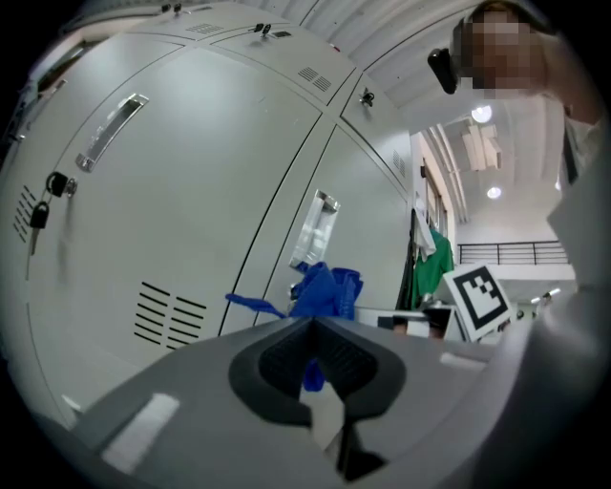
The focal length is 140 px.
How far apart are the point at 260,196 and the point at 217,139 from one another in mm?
80

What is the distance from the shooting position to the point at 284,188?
0.517 ft

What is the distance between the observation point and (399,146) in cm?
34.4

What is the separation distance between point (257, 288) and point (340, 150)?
23.4 cm

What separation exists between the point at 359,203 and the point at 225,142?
20.3cm

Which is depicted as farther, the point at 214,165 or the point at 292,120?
the point at 292,120

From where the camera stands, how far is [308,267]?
0.163 meters

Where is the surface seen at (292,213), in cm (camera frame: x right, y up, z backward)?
(-1.8, 3.6, -16.2)

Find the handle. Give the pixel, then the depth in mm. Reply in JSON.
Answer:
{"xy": [315, 230], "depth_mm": 177}

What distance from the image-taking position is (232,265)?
0.128 m

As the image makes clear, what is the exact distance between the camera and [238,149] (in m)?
0.130

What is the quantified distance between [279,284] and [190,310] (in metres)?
0.092

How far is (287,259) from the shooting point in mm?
157

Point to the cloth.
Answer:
[325, 291]

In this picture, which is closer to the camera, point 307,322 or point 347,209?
point 307,322

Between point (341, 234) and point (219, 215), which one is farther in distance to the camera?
point (341, 234)

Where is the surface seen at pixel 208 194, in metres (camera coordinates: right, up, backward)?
(-0.094, 0.048, -0.117)

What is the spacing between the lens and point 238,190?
5.17 inches

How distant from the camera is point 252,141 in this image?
138 mm
